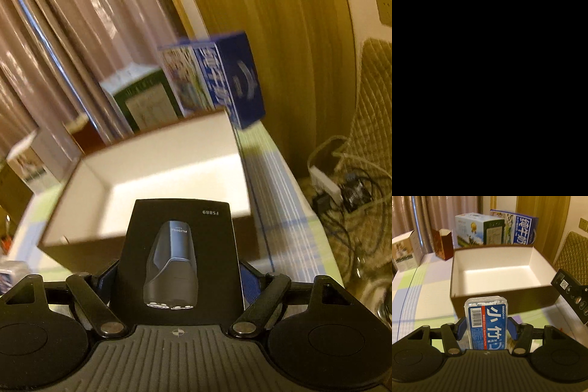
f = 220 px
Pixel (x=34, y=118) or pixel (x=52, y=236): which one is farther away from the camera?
Pixel (x=34, y=118)
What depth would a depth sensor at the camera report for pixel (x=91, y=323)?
54 millimeters
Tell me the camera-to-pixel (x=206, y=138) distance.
439 millimeters
